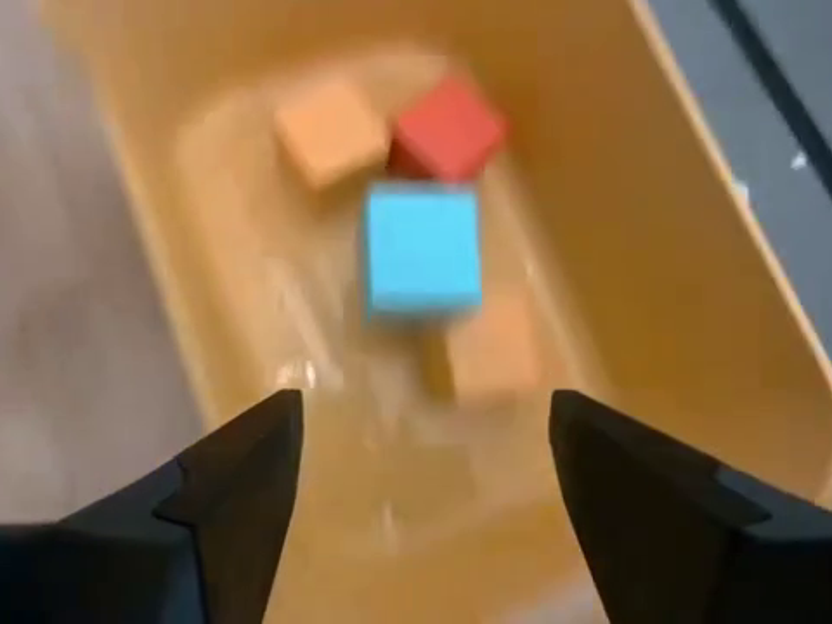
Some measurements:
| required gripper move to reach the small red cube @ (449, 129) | Right 0.6 inches, then up 1.9 inches, then forward 3.8 inches |
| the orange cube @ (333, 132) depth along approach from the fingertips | 3.6 inches |
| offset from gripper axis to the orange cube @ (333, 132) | Left 0.9 inches, then up 1.9 inches |
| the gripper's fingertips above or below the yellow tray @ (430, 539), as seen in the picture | Above |
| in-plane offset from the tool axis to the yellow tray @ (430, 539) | Right 0.3 inches, then down 3.0 inches |
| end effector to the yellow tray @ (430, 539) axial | 2.0 inches |
